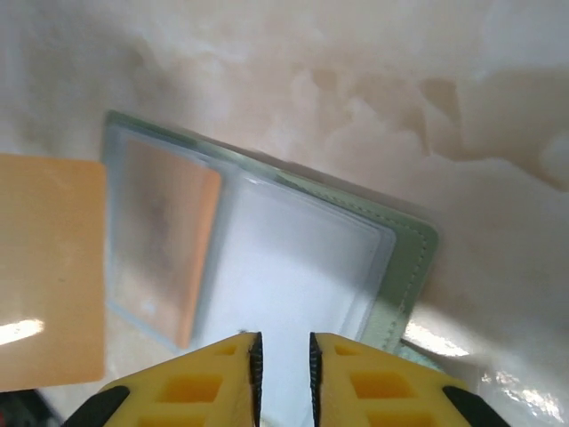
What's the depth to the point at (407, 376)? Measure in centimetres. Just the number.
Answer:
6.8
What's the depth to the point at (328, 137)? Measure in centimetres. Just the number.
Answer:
11.8
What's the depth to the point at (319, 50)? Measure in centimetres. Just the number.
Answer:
11.5
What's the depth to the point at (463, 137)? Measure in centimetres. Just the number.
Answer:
9.8
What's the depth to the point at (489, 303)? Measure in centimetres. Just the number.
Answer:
10.1
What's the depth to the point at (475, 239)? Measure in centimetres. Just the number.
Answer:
10.0
